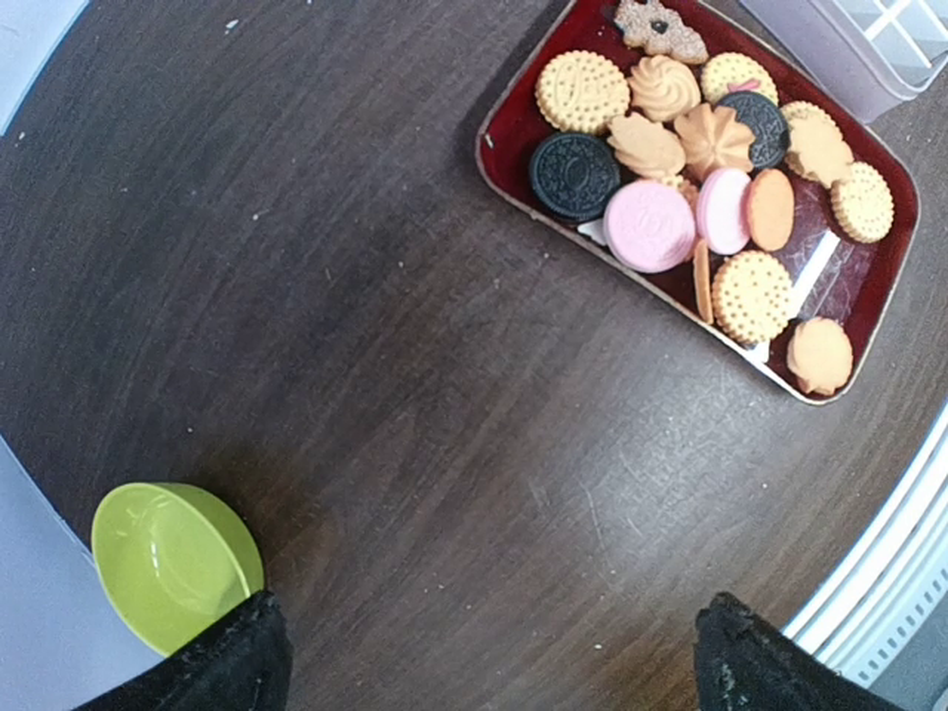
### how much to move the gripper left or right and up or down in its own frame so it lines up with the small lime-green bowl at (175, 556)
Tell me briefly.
The gripper should go 0.195 m left and 0.121 m down.

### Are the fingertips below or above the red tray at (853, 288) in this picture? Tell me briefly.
The fingertips appear below the red tray at (853, 288) in the picture.

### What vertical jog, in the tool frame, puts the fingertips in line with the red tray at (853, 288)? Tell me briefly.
0.034 m up relative to the gripper axis.

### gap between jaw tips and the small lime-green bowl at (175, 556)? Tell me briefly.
Roughly 0.258 m.

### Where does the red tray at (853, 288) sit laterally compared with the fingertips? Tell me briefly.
About 0.212 m right, I think.

